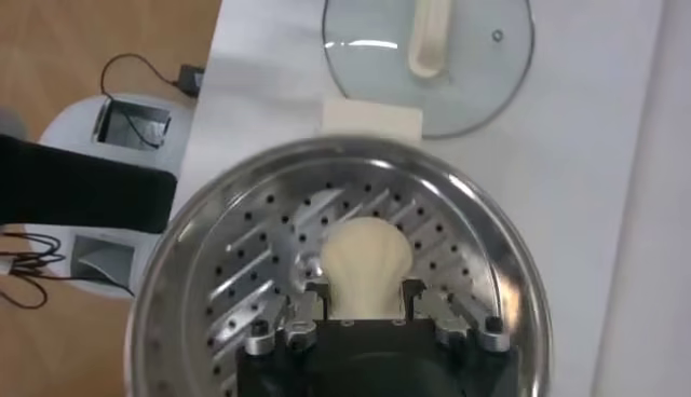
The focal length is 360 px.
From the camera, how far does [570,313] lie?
44.4 centimetres

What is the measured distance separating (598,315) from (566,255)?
0.085 m

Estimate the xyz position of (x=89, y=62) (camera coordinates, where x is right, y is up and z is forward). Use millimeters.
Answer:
(-944, 510, 1285)

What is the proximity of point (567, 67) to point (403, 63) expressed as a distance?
0.211 metres

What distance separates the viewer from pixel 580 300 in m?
0.444

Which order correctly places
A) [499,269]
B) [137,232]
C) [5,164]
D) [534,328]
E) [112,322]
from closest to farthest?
[534,328] → [499,269] → [5,164] → [137,232] → [112,322]

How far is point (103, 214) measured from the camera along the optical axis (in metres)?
0.834

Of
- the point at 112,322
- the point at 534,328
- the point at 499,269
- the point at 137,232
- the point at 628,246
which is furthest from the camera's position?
the point at 112,322

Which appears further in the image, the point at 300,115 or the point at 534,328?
the point at 300,115

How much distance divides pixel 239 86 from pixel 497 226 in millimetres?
375

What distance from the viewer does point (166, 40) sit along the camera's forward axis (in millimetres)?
1285

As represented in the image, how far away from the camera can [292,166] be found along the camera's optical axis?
0.991ft

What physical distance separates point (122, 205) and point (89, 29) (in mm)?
857

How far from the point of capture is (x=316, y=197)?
32.3 cm

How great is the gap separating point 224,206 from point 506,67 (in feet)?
1.267

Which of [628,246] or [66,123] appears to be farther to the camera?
[66,123]

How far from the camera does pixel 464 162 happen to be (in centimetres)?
45.3

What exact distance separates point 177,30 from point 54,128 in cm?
54.0

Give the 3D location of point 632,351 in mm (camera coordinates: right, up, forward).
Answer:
(327, -172, 411)

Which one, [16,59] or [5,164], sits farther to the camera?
[16,59]

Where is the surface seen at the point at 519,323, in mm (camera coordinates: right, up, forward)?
(122, -86, 255)

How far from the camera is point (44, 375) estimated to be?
47.34 inches

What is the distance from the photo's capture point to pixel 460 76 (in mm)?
457
